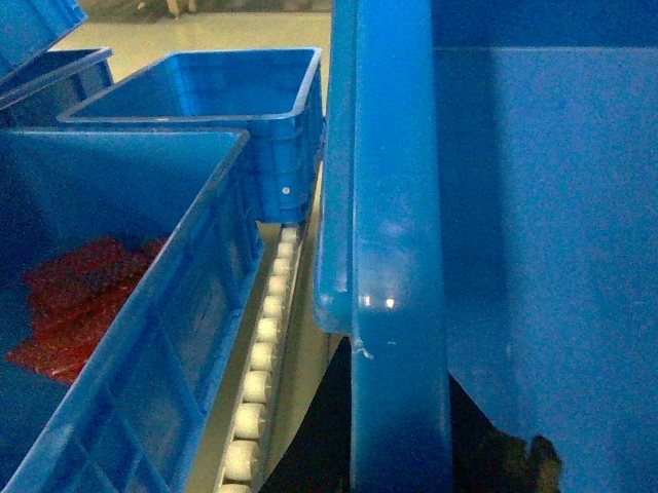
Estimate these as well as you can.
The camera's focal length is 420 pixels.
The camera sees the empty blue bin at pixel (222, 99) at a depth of 90 cm.
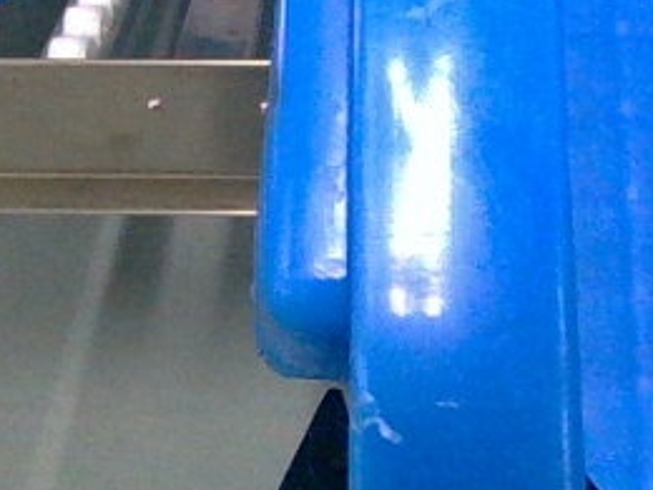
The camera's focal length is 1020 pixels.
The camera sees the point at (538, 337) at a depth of 7 cm.
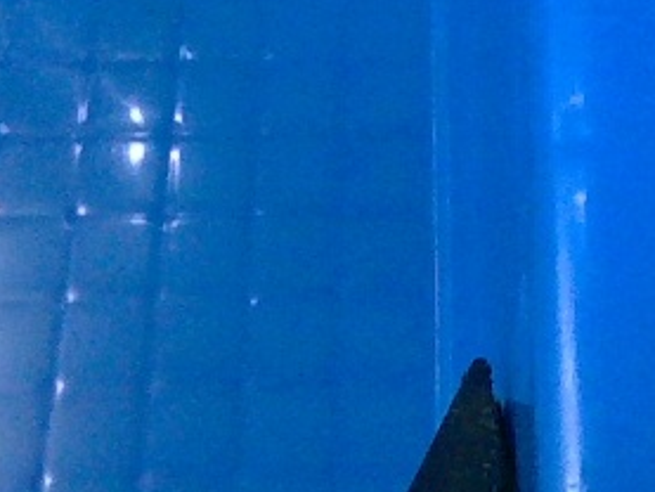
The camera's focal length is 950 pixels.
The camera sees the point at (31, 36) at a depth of 26 cm.
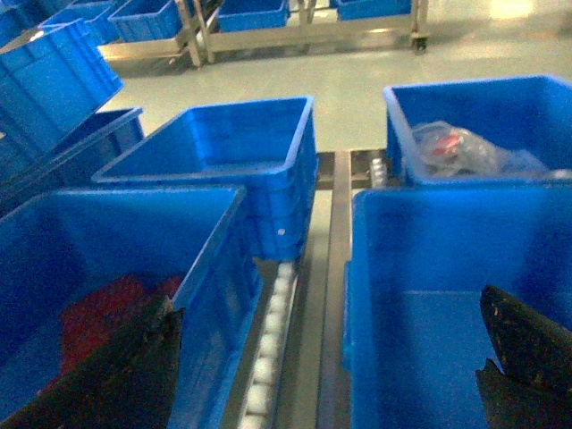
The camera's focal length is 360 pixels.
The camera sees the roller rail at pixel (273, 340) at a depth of 47 cm.
